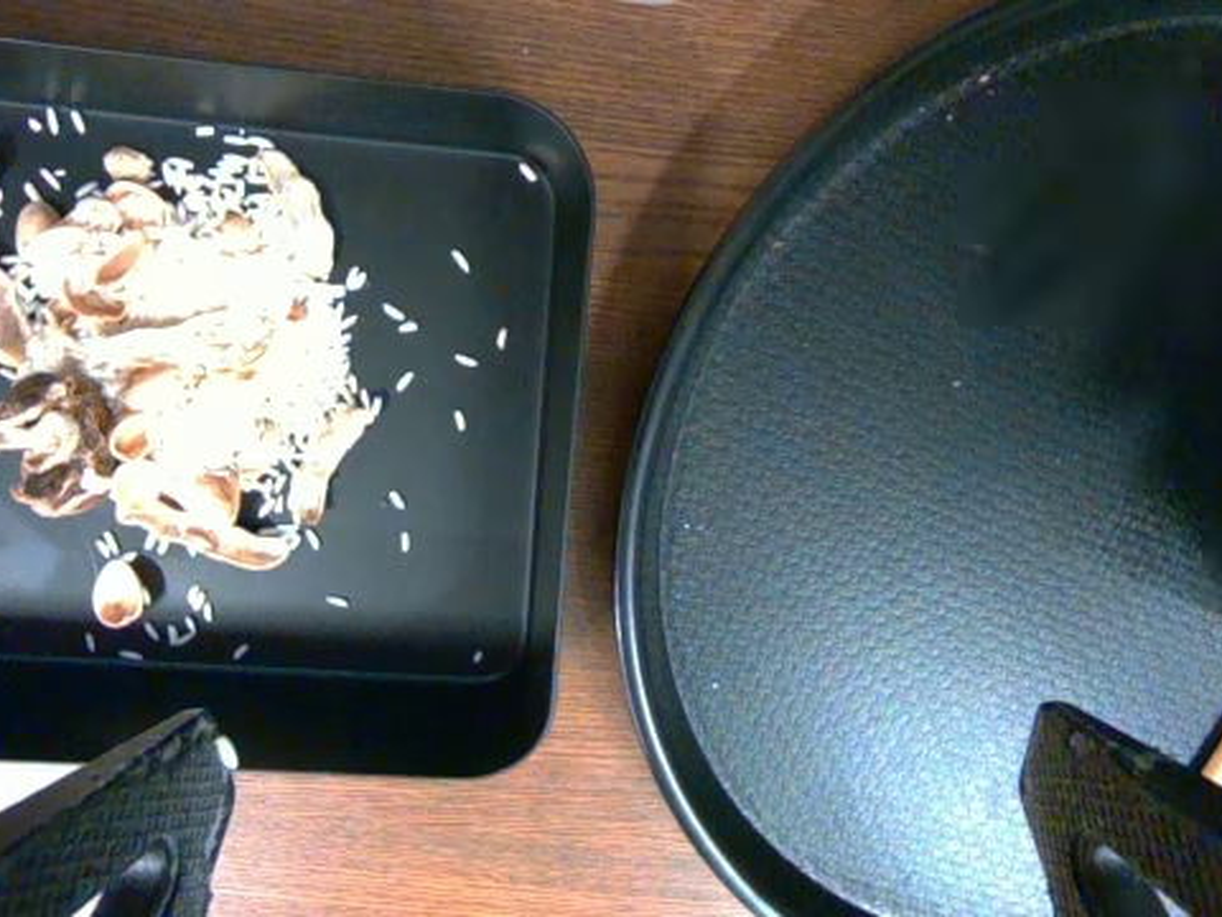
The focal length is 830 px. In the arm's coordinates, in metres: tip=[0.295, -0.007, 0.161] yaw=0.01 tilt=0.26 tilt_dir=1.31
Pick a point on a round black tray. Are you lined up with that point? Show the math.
Round black tray: at (1047, 383)
Where the gripper would land: (591, 457)
Gap right in the image: about 0.147 m
Gap up in the image: about 0.024 m
Image right, in the arm's axes = (cos(yaw), sin(yaw)) = (cos(0.01), sin(0.01)) = (1.000, 0.010)
Image up, in the arm's axes = (-sin(yaw), cos(yaw)) = (-0.010, 1.000)
Move = gap right * image right + gap up * image up = 0.147 * (1.000, 0.010) + 0.024 * (-0.010, 1.000) = (0.147, 0.025) m
New position = tip + move = (0.295, -0.007) + (0.147, 0.025) = (0.442, 0.018) m
Distance to move = sqrt(0.147^2 + 0.025^2) = 0.149 m
Lined up (within 0.02 m)? 0.149 >= 0.02, so no
